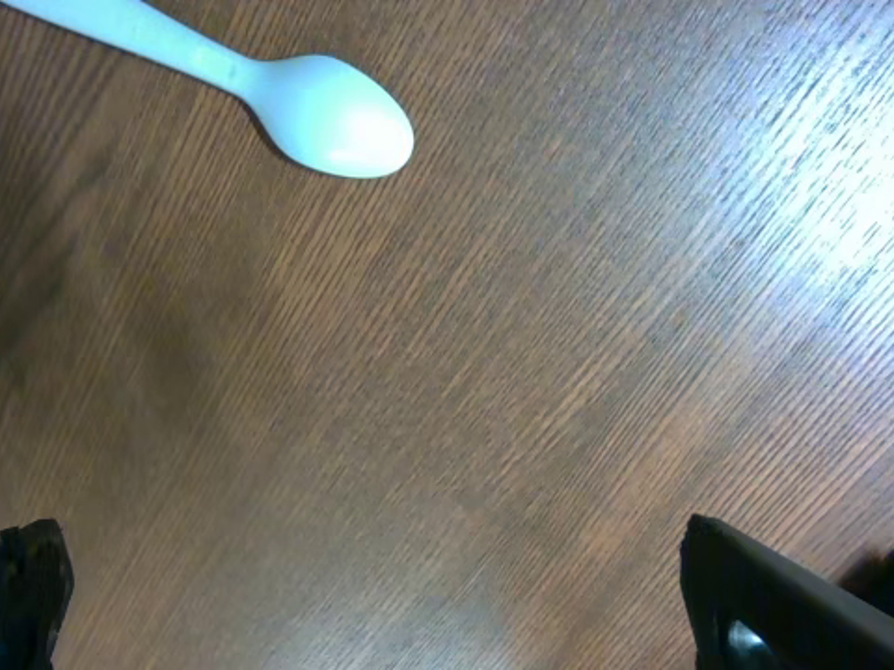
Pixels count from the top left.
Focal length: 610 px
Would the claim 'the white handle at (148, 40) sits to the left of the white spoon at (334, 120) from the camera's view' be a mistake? no
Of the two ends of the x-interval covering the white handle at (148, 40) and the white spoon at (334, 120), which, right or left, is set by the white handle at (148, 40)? left
